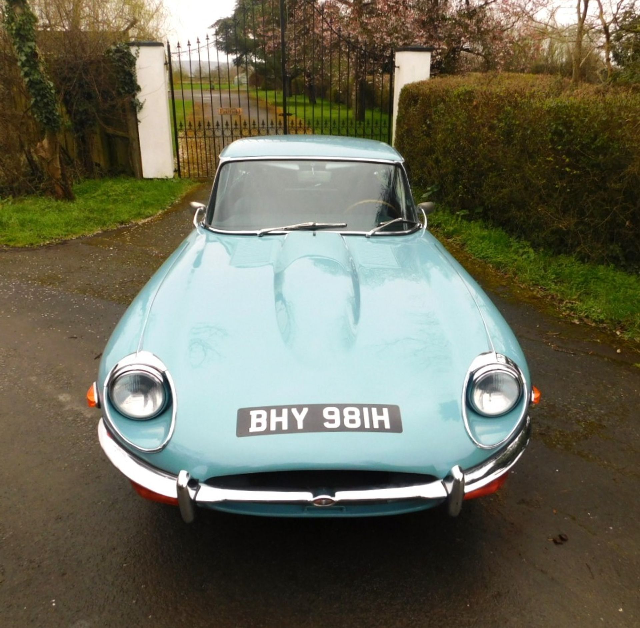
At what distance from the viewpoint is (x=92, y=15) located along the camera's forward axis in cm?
993

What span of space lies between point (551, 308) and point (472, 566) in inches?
134

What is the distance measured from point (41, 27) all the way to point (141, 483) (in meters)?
9.27

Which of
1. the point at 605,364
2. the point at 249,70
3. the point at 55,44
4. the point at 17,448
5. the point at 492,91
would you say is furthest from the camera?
the point at 249,70

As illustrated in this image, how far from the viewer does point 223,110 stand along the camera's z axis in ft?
36.0

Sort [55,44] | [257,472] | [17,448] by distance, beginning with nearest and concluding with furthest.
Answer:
[257,472], [17,448], [55,44]

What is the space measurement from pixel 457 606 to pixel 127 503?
1572 mm

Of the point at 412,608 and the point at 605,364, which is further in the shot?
the point at 605,364

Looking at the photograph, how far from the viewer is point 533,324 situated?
4980 mm

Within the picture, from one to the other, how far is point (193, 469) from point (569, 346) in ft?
11.4

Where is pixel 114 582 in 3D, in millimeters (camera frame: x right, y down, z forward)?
(-824, 1075, 2357)

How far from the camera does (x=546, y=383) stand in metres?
4.01

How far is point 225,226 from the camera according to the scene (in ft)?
12.1

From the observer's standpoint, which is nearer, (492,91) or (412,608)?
(412,608)

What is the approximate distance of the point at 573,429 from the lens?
3492 millimetres

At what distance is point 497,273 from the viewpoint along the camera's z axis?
246 inches

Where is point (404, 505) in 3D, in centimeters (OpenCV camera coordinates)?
(31, 70, 216)

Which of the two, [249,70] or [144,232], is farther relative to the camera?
[249,70]

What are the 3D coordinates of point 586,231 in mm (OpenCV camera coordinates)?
(2581, -800, 5703)

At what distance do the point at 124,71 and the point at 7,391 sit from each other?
777 cm

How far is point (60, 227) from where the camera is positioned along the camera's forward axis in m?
7.58

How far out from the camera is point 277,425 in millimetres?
2107

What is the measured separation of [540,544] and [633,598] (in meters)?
0.39
